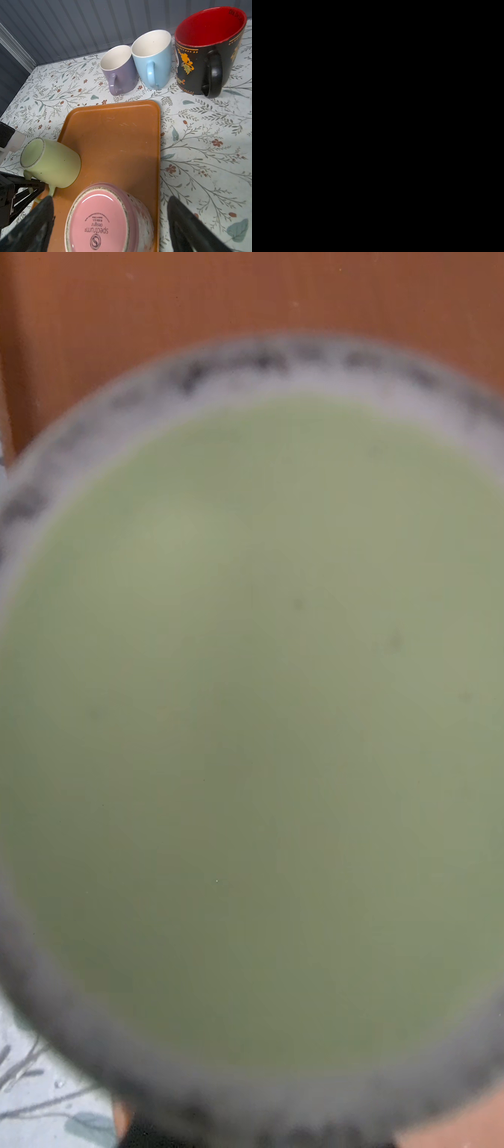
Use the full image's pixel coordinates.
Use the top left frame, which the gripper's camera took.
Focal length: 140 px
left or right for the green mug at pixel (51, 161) left
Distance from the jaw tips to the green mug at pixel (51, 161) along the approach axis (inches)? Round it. 6
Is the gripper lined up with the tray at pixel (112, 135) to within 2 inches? no
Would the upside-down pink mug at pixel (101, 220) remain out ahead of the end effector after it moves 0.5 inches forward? yes
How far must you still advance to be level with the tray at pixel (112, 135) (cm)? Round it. 23
